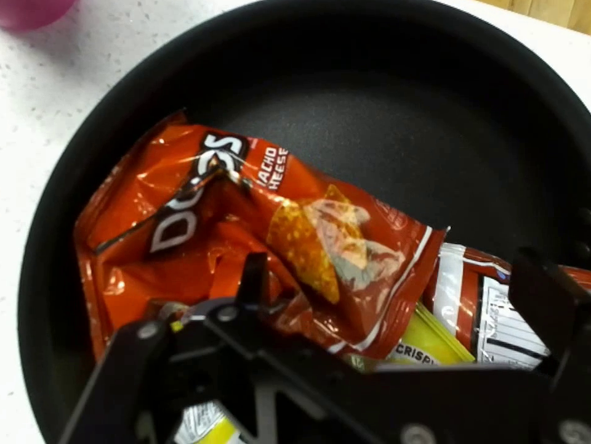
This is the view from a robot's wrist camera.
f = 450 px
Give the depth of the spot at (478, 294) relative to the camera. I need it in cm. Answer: Approximately 21.4 centimeters
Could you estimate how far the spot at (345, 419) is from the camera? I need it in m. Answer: Approximately 0.074 meters
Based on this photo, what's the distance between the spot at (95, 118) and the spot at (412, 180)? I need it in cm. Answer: Approximately 16.1 centimeters
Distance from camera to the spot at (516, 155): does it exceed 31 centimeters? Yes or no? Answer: No
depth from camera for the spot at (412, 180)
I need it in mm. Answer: Approximately 248 millimeters
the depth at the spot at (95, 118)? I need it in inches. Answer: Approximately 6.9 inches
